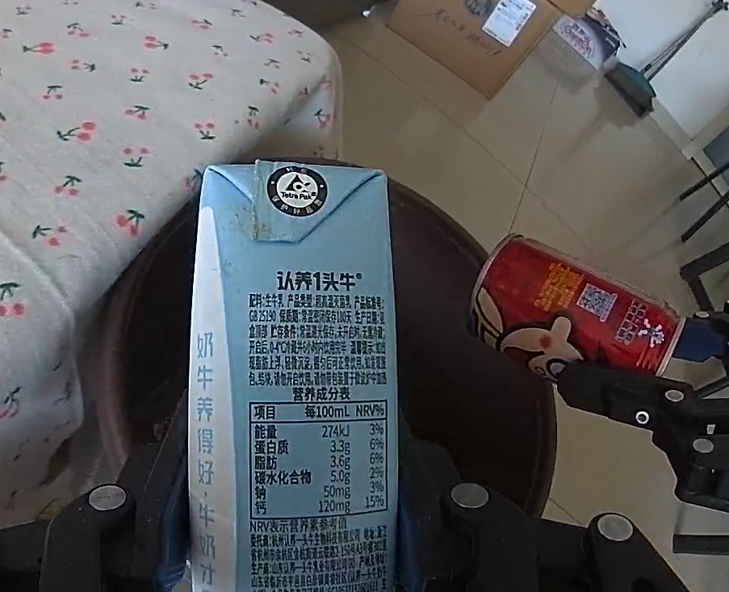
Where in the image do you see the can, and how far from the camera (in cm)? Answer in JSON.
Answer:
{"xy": [572, 317], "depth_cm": 19.1}

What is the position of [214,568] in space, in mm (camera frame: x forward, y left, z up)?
(73, 24, -47)

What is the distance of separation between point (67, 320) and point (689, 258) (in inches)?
70.62

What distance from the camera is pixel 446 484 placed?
8.7cm

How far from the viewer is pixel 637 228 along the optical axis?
128.0cm

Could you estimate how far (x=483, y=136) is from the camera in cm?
102.7

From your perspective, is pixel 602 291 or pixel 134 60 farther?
pixel 134 60

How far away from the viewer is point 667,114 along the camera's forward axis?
2.170 m

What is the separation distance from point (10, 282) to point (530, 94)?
4.869 ft

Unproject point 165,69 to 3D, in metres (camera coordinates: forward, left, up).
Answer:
(0.225, 0.101, 0.120)

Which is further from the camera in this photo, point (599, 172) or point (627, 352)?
point (599, 172)

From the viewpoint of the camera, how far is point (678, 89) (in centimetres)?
205.4

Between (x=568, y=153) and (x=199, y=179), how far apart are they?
1.282 metres

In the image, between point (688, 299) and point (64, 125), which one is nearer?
point (64, 125)

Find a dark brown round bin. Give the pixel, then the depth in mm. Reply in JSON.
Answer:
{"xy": [467, 405], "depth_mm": 355}

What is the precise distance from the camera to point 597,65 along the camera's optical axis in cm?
205.5

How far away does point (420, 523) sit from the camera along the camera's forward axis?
7.6 centimetres

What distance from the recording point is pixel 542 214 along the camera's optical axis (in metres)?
0.996

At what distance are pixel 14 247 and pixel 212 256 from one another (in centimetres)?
10.9

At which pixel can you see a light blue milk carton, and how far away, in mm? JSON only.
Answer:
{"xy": [295, 418], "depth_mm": 82}
